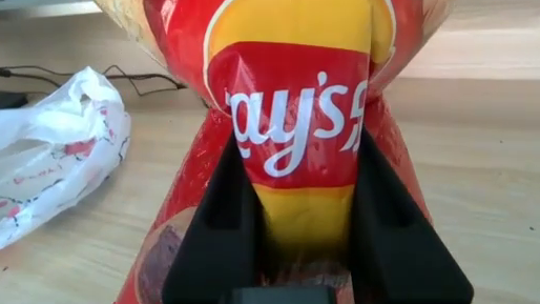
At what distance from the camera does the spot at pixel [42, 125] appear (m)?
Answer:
0.505 m
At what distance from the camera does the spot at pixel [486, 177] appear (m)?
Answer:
0.344 m
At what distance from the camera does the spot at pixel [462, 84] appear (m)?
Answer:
0.505 m
